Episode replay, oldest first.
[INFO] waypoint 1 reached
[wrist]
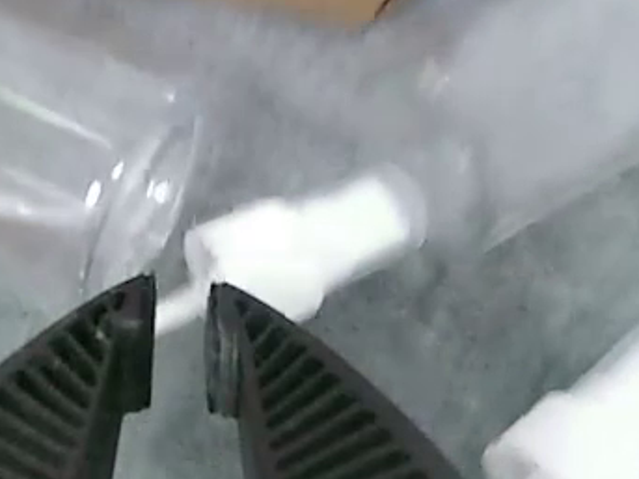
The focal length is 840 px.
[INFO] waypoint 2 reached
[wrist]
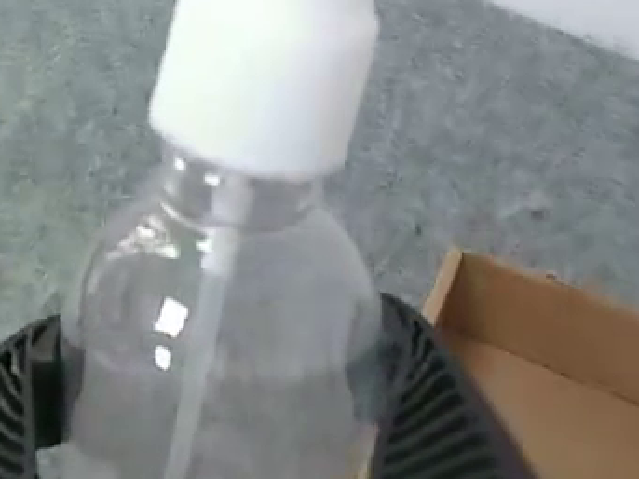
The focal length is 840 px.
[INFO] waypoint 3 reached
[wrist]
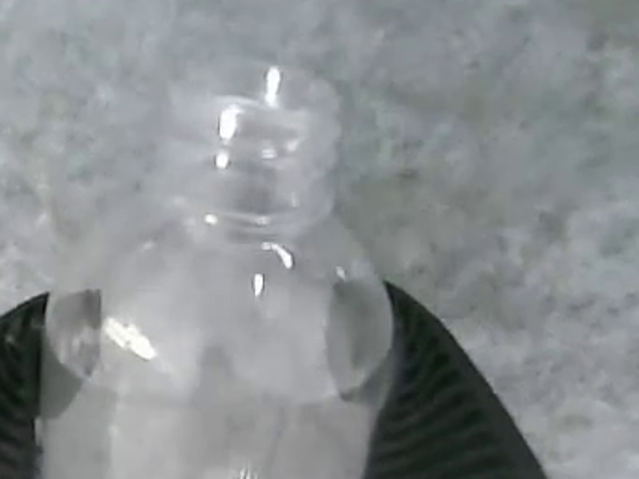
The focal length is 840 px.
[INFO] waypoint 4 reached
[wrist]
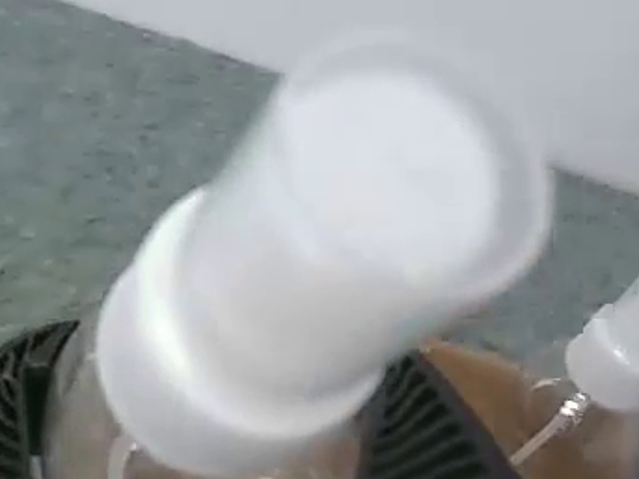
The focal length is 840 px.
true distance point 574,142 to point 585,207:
64 mm
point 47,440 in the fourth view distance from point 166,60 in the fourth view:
430 mm
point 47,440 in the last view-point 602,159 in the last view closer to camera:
point 47,440 in the last view
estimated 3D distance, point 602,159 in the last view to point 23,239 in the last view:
372 mm
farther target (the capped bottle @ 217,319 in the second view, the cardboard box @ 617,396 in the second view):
the cardboard box
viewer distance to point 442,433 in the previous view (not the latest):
103 mm
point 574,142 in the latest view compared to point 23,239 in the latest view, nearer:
point 23,239 in the latest view
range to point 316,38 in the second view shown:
98 mm
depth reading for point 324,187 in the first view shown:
169 mm
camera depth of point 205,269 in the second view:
109 mm
